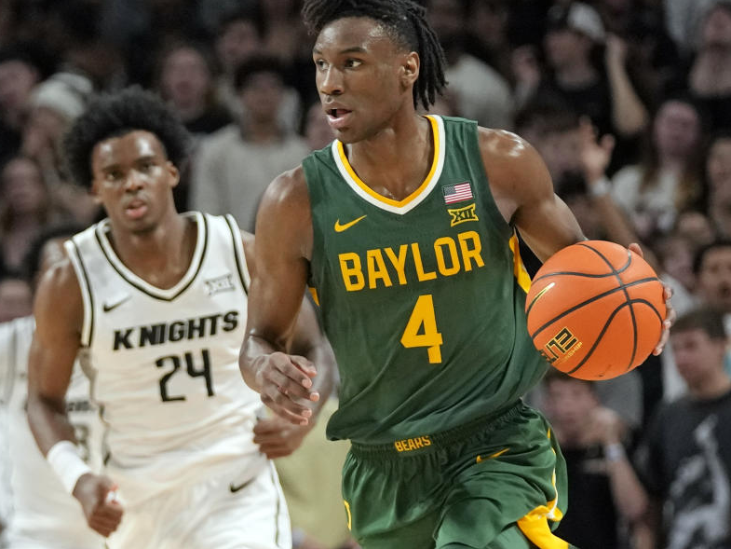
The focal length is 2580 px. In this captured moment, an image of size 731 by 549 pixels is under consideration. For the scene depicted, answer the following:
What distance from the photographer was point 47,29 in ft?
62.5

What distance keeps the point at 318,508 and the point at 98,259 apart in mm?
2853

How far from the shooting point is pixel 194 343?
9082mm

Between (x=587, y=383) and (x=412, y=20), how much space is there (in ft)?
17.5

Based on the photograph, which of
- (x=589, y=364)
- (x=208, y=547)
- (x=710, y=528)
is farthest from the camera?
(x=710, y=528)

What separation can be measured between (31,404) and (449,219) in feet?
8.15

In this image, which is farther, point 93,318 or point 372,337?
point 93,318

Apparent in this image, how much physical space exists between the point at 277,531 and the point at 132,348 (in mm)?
826

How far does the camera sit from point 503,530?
6960 mm

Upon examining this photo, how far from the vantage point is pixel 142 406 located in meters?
9.10

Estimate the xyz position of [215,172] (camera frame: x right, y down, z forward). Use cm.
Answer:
(-89, -61, 1539)

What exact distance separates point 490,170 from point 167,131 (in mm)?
2768

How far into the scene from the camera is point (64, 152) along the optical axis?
989cm

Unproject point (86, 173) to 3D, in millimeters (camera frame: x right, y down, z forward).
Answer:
(-1064, -383, 9830)

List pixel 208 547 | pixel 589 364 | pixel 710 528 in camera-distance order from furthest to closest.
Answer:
1. pixel 710 528
2. pixel 208 547
3. pixel 589 364

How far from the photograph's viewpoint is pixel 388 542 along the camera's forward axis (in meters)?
7.44

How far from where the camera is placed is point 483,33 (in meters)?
17.5

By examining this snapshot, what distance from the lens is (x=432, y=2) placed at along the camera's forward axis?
17036 millimetres

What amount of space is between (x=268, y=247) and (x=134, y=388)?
187 centimetres

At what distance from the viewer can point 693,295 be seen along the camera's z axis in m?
13.9

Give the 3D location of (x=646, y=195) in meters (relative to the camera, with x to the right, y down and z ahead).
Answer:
(1.63, -0.46, 14.97)

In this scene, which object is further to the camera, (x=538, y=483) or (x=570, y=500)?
(x=570, y=500)

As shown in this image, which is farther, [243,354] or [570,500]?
[570,500]
